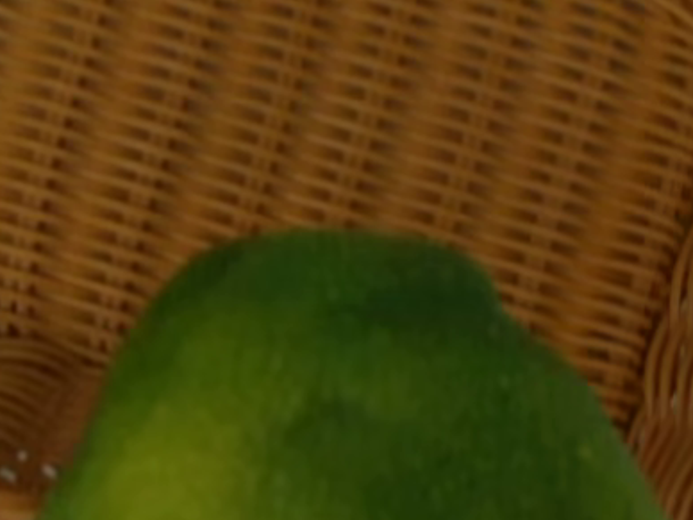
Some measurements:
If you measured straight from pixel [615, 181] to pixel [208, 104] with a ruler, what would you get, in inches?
4.0 inches
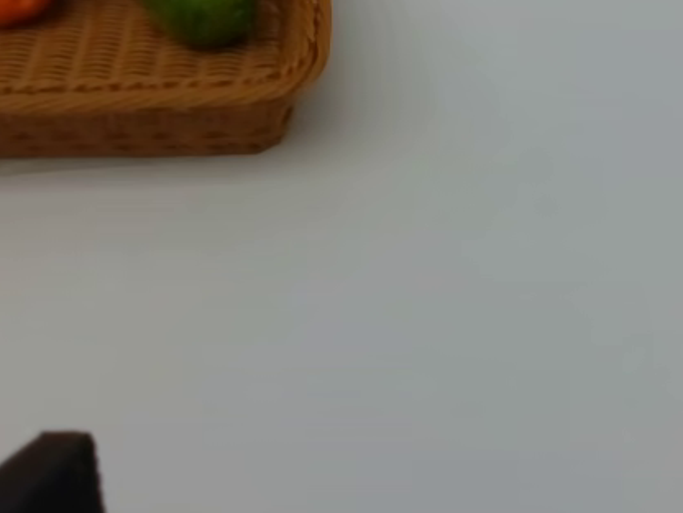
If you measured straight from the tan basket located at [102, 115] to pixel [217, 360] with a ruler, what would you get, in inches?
5.2 inches
